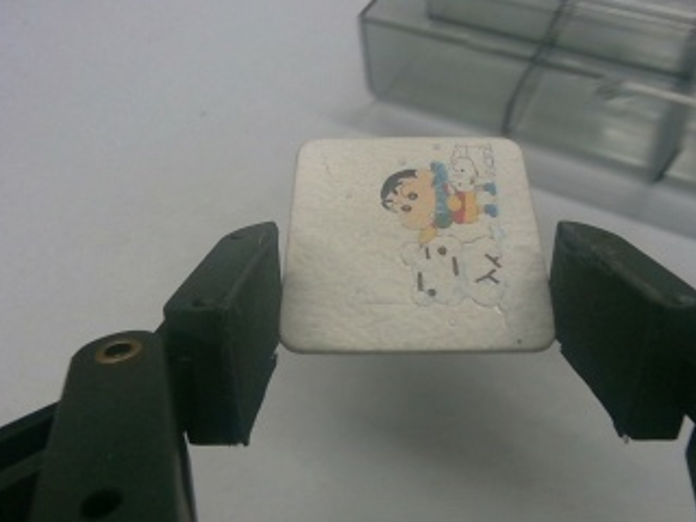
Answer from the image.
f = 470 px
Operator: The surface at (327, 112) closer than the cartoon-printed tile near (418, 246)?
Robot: No.
